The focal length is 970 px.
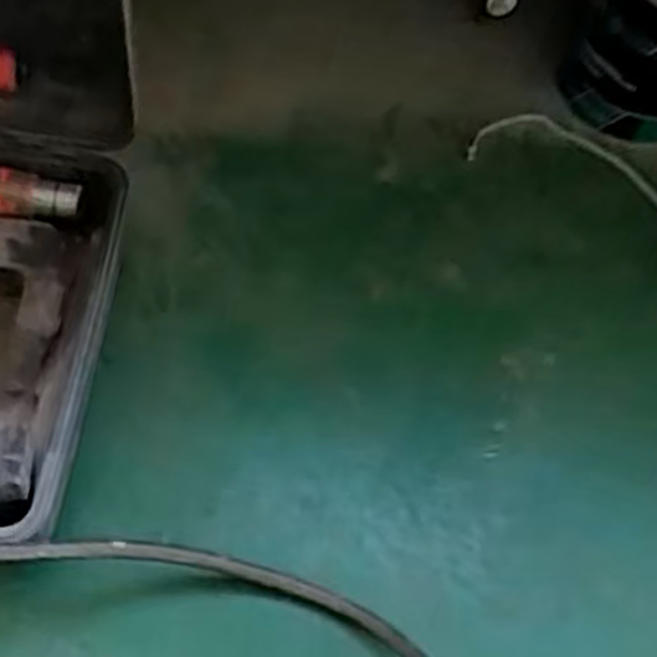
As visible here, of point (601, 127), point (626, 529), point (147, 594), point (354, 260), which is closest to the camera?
point (147, 594)

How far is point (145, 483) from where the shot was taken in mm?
799

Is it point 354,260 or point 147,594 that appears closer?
point 147,594

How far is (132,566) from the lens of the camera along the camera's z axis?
2.480 feet

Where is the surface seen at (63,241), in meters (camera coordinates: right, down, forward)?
(-0.238, -0.078, 0.870)

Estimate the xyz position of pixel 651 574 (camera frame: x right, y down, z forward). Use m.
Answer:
(0.271, 0.208, 0.828)

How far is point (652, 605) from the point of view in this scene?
814mm

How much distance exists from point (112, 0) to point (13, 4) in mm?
96

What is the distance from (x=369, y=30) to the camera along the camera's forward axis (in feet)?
3.636

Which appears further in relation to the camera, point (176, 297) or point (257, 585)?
point (176, 297)

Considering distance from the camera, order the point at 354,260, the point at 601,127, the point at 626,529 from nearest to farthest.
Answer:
the point at 626,529
the point at 354,260
the point at 601,127

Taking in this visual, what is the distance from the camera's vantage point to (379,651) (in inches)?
29.22

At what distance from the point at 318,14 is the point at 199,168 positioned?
0.822 feet

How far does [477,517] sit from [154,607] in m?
0.283

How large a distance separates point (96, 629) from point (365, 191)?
0.501 metres

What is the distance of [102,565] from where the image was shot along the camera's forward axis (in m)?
0.752

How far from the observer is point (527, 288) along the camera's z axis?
0.958m

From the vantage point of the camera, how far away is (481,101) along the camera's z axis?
3.470ft

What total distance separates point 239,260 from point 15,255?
209 mm

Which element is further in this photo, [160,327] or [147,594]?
[160,327]

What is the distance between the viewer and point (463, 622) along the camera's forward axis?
0.779m

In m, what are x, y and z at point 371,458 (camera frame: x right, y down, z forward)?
(0.037, 0.113, 0.840)

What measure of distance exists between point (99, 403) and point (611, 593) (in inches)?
18.16
